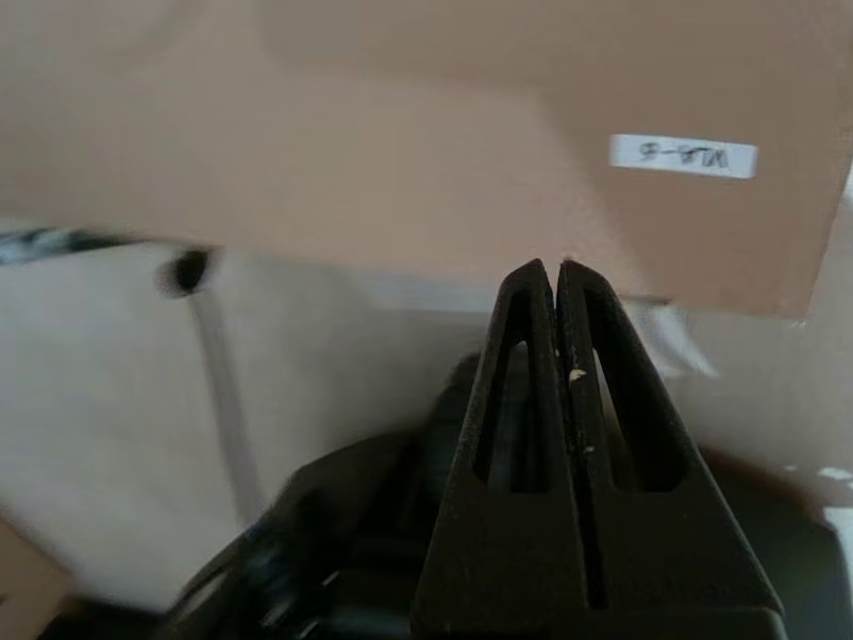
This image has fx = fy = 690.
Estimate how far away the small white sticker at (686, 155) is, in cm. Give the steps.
True size ≈ 4.5 cm
Opposite edges: (609, 148), (757, 163)
Size in pixels = √((757 − 609)² + (163 − 148)²) = 149 px
Depth = focal length × true size ÷ size in pixels = 690 × 4.5 ÷ 149 = 20.8 cm
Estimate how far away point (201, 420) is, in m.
0.710
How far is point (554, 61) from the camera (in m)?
0.203
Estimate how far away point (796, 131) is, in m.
0.197
